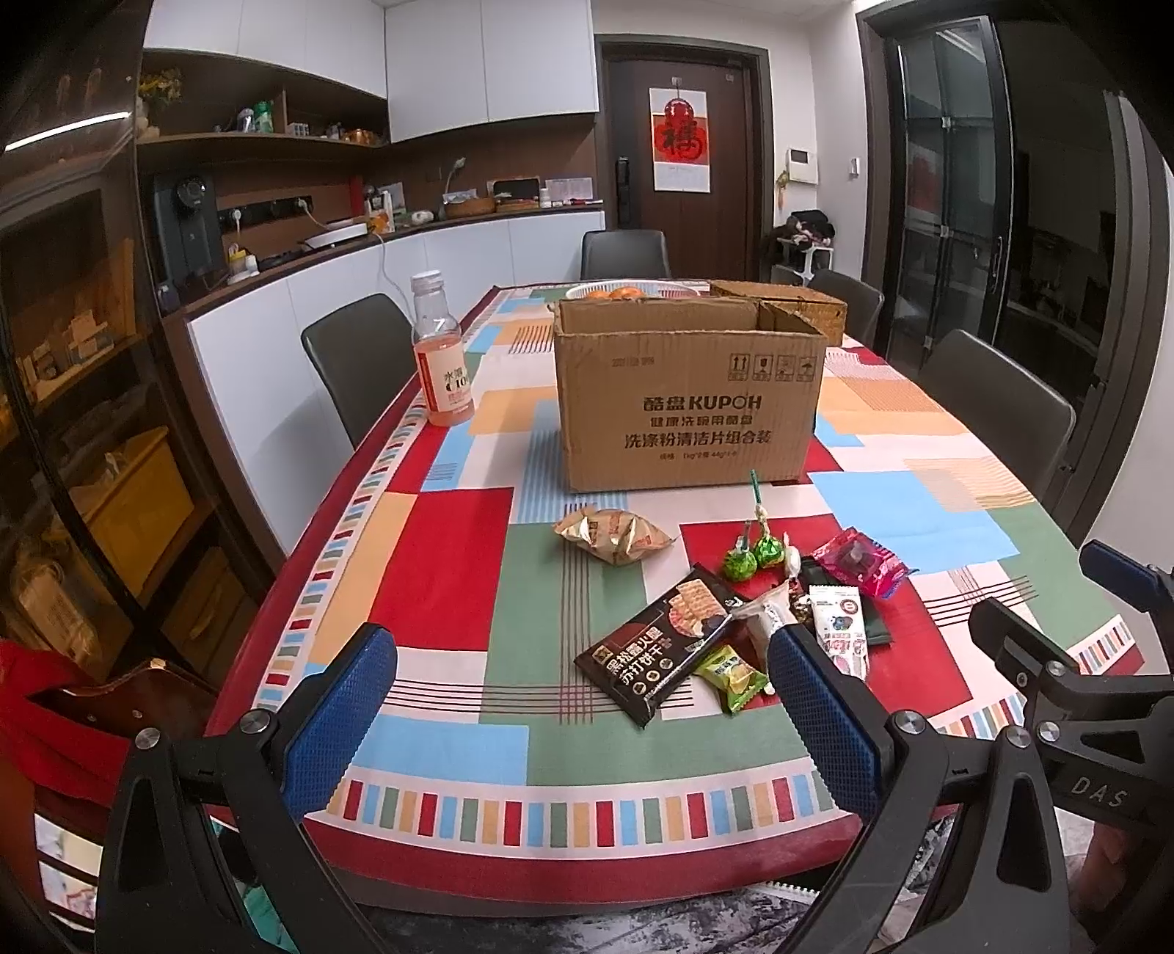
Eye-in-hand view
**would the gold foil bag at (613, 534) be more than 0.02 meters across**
Yes

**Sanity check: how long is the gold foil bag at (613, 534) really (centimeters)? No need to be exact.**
Around 8 centimeters

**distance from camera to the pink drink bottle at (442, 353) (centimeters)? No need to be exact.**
Around 50 centimeters

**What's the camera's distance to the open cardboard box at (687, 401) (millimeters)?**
Around 356 millimeters

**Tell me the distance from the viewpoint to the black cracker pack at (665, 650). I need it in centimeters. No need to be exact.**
Around 26 centimeters

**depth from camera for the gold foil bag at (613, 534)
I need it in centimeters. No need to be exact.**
Around 33 centimeters

